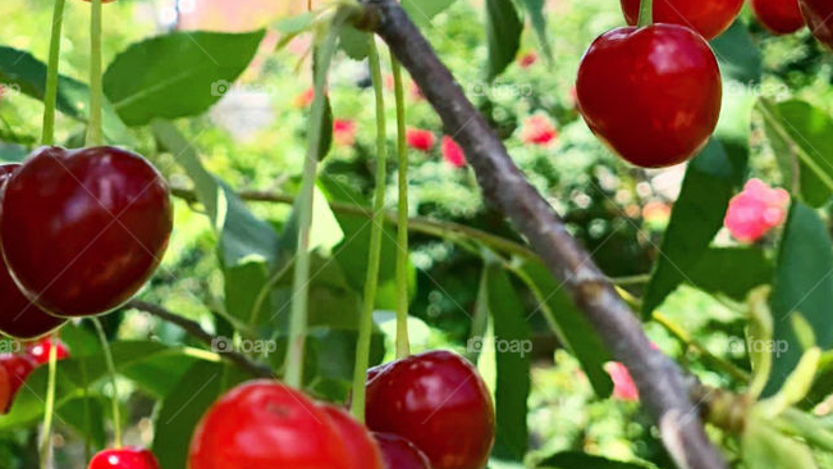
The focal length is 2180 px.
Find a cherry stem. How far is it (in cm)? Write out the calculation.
Position in the image: (372, 238)
Edges: (360, 419), (375, 39)
Size in pixels = sqrt((375 - 360)^2 + (419 - 39)^2) = 380 px
Physical size ≈ 4.6 cm
Depth = focal length * physical size / size in pixels = 2180 * 4.6 / 380 = 26.4 cm
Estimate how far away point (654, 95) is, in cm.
32.3
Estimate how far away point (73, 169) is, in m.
0.29
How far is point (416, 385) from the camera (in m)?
0.29
